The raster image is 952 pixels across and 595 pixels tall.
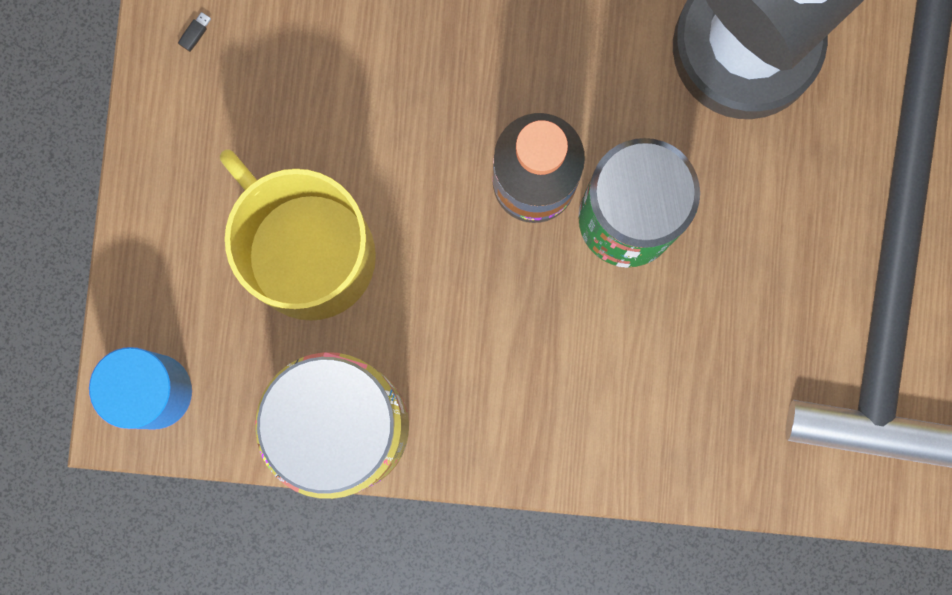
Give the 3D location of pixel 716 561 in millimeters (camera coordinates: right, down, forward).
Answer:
(289, 318, 1981)

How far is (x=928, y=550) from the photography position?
1982 mm

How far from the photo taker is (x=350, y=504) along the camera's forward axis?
6.522 ft

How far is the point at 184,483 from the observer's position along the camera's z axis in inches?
78.36

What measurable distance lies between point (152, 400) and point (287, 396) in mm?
107

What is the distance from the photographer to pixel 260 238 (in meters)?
1.098

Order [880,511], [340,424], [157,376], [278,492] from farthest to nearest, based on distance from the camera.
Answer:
[278,492] > [880,511] > [157,376] > [340,424]

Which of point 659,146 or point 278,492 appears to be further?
point 278,492

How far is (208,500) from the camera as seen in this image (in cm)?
198.9

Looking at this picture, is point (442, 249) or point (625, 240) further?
point (442, 249)

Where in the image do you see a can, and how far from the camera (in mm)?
[638,202], 980 mm

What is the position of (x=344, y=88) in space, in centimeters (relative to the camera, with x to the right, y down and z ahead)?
(-8.8, -14.1, 111.1)

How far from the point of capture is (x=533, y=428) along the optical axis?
3.579 feet

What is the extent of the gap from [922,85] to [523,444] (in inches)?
13.90

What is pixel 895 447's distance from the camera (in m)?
1.065

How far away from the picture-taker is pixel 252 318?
43.21 inches

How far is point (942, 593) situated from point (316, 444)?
124.4 centimetres

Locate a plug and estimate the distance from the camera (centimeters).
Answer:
[194,32], 110.7 centimeters

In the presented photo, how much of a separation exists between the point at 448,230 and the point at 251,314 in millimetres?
143
